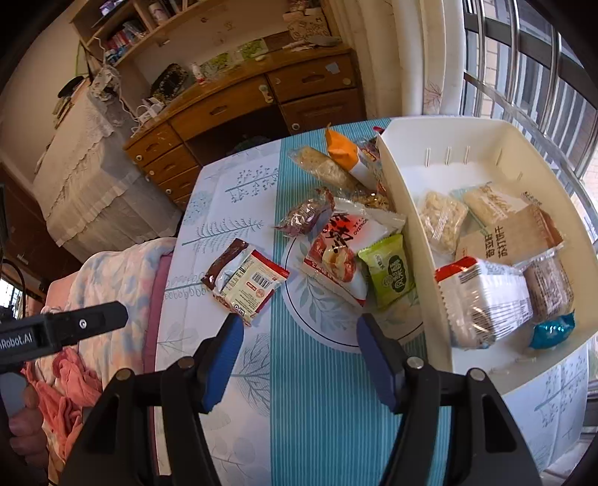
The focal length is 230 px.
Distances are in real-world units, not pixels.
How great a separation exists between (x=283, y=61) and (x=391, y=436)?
1067 millimetres

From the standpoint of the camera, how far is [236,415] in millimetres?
218

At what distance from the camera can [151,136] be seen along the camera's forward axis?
32.89 inches

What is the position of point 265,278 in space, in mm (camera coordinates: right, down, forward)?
(-42, 26, 277)

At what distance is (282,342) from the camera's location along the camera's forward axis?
0.249 meters

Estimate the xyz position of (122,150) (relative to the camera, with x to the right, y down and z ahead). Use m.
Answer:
(-1.023, -0.615, 0.907)

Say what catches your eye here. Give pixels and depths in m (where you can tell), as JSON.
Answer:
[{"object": "rice bar", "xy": [325, 168], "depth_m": 0.245}, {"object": "white-and-red packet", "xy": [245, 280], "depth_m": 0.283}, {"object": "white bin", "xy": [407, 180]}, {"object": "red-and-white bag", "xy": [336, 247], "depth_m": 0.227}, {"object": "round plate", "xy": [329, 329], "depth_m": 0.241}, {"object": "barred window", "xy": [531, 67]}]

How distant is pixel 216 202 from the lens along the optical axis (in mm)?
400

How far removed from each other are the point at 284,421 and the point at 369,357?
0.593ft

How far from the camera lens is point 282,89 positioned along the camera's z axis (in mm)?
733

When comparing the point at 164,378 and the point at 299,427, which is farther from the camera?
the point at 299,427

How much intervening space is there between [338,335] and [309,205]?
0.538 feet

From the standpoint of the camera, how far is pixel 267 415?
0.692 ft

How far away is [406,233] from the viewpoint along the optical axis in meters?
0.216

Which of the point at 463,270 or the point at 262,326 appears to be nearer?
the point at 463,270

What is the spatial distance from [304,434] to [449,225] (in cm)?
28.1

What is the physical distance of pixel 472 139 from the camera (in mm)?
241

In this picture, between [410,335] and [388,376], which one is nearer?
[388,376]
